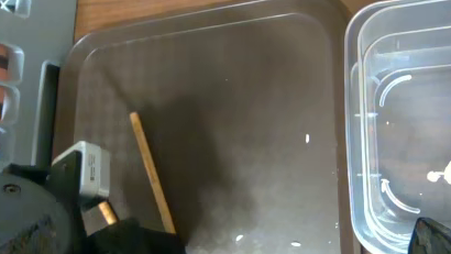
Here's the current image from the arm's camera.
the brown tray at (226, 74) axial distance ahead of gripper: 24.3 cm.
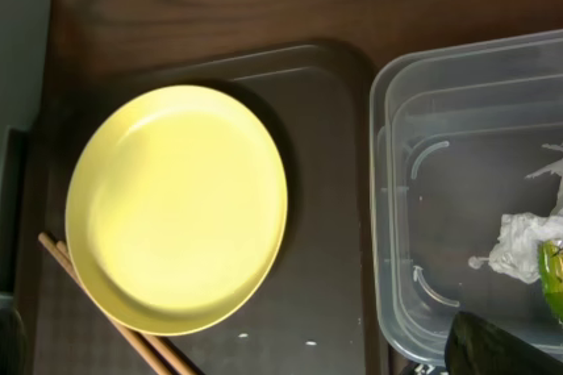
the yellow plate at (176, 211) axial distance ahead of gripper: 22.3 cm.
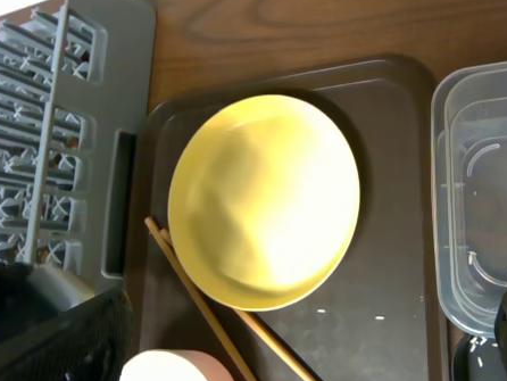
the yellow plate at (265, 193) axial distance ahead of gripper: 23.0 cm.
